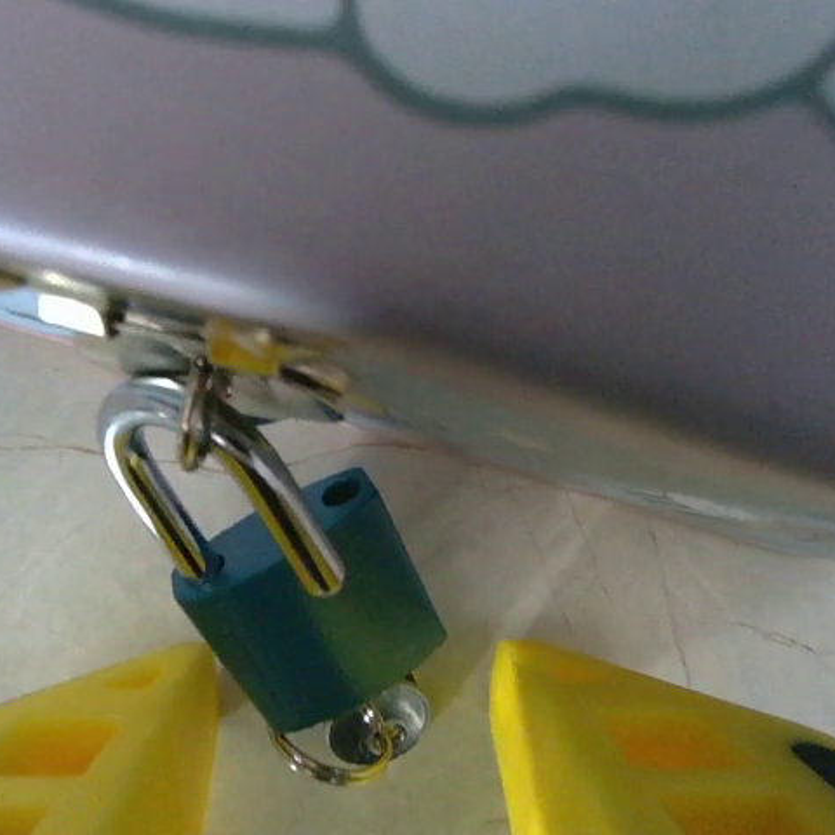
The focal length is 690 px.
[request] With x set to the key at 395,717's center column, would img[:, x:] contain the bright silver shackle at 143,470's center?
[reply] No
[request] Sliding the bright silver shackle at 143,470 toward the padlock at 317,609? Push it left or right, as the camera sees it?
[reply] Right
